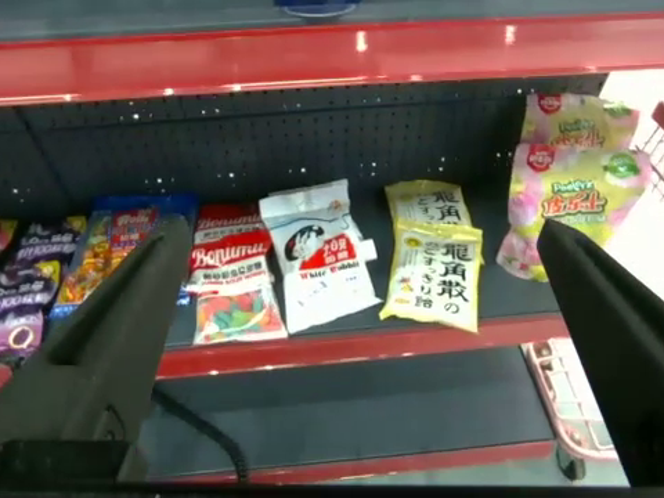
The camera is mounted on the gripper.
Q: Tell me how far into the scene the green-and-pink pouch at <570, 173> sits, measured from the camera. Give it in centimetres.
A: 59.7 cm
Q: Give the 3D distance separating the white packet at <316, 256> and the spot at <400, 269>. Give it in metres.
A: 0.125 m
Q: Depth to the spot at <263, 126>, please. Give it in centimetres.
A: 70.7 cm
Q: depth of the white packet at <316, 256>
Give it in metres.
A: 0.664 m
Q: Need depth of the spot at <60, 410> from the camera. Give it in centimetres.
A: 6.7 cm
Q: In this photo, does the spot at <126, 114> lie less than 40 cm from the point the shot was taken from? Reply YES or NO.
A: NO
